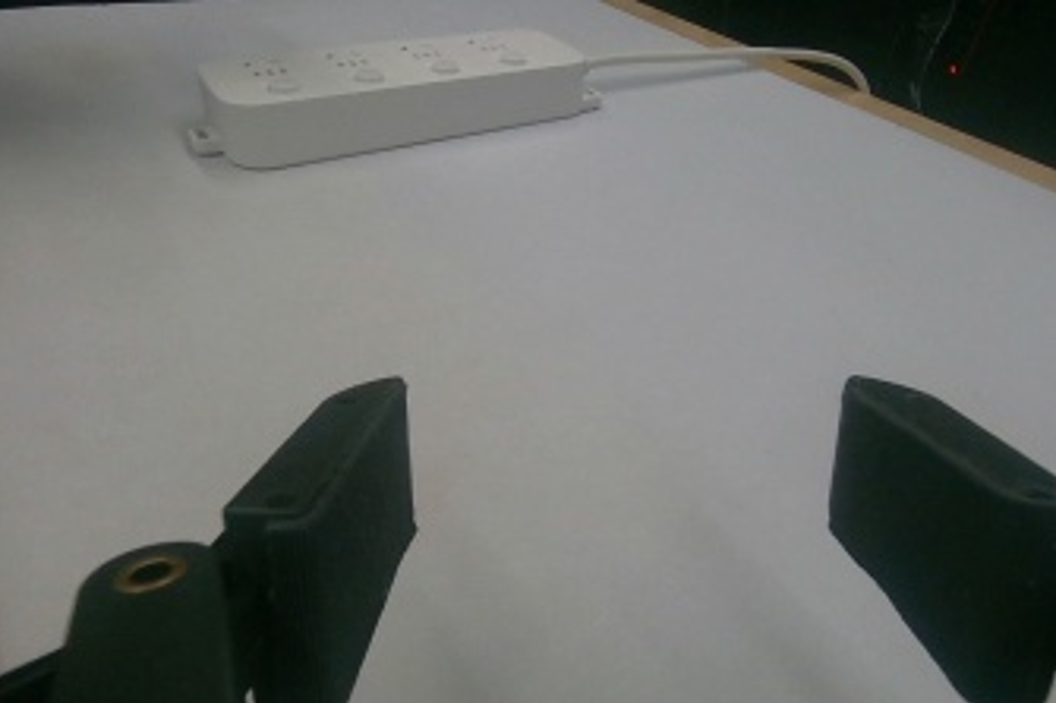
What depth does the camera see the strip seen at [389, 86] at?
33.3 cm

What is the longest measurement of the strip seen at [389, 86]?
20.2 cm

